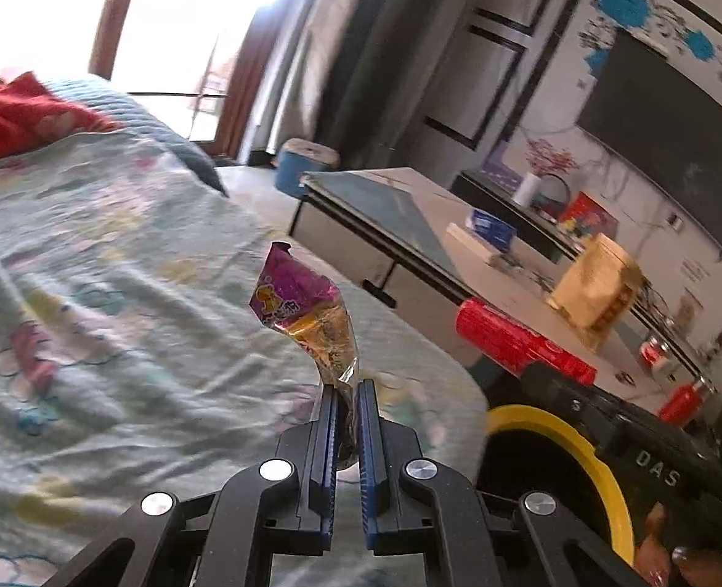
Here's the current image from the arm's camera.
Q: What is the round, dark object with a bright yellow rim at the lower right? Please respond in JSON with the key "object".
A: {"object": "bin"}
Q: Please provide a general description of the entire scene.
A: The photograph shows a tilted view of a domestic room, with a dark two-jawed gripper in the foreground holding a crumpled, colourful wrapper. A bed with a printed sheet occupies the left side, while a table bearing assorted items stands to the right. Bright light enters from the far side of the room, and a dark screen is mounted on the wall.
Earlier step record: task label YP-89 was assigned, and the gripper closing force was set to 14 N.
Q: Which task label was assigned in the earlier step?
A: The task label assigned in the earlier step was YP-89.
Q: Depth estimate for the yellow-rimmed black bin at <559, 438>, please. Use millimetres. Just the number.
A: 396
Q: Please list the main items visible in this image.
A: Gripper, wrapper, bed, sheet, table, bin, television, paper bag
